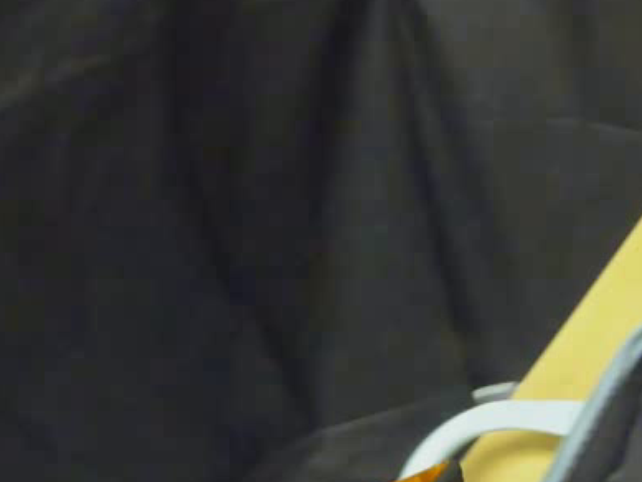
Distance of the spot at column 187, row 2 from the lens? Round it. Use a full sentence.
The camera is separated from the spot at column 187, row 2 by 48 centimeters.
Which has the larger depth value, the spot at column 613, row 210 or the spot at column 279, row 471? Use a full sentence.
Of the spot at column 613, row 210 and the spot at column 279, row 471, the more distant from the viewpoint is the spot at column 279, row 471.
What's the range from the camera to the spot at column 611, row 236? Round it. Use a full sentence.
The camera is separated from the spot at column 611, row 236 by 65 centimeters.
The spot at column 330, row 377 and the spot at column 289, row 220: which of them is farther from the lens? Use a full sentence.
In this photo, of the spot at column 330, row 377 and the spot at column 289, row 220, the more distant one is the spot at column 330, row 377.
